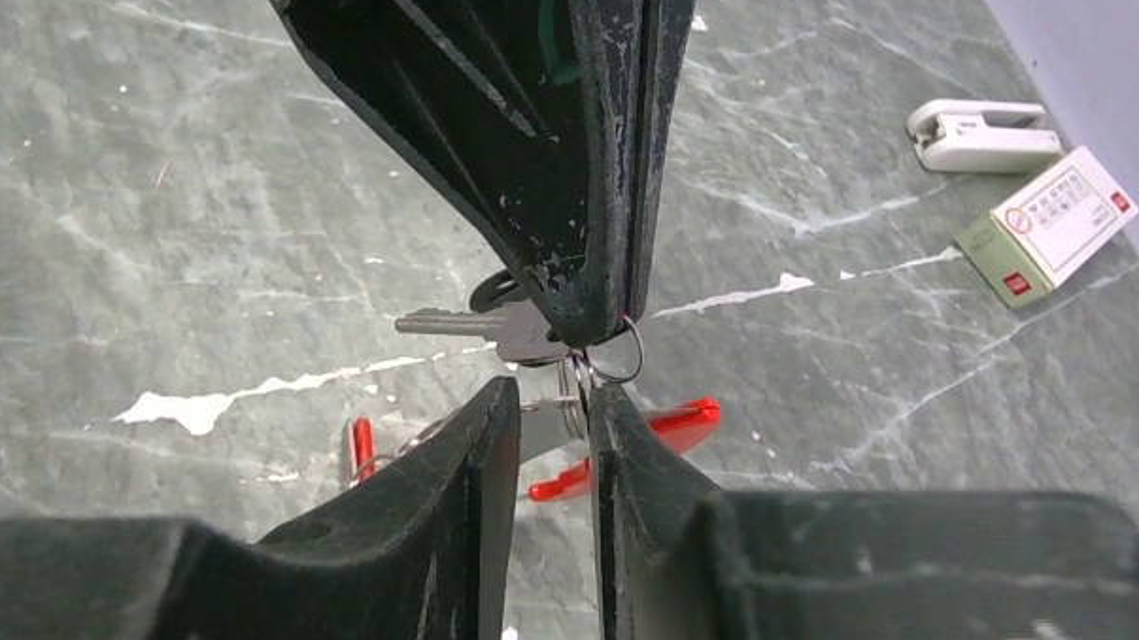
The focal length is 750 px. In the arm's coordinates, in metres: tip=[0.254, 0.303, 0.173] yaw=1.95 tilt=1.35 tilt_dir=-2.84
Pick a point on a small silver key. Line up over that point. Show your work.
Small silver key: pixel (520, 329)
Spot straight below the gripper: (567, 388)
Offset right in the picture ≈ -0.005 m
Offset up in the picture ≈ 0.023 m
Picture right, in the arm's axes = (cos(yaw), sin(yaw)) = (cos(1.95), sin(1.95)) = (-0.370, 0.929)
Picture up, in the arm's axes = (-sin(yaw), cos(yaw)) = (-0.929, -0.370)
Move = offset right × picture right + offset up × picture up = -0.005 × (-0.370, 0.929) + 0.023 × (-0.929, -0.370) = (-0.020, -0.013) m
Goal = tip + move = (0.254, 0.303) + (-0.020, -0.013) = (0.234, 0.290) m
Length of the move = √((-0.020)² + (-0.013)²) = 0.024 m
Lined up before the move (within 0.02 m)? 0.024 ≥ 0.02, so no
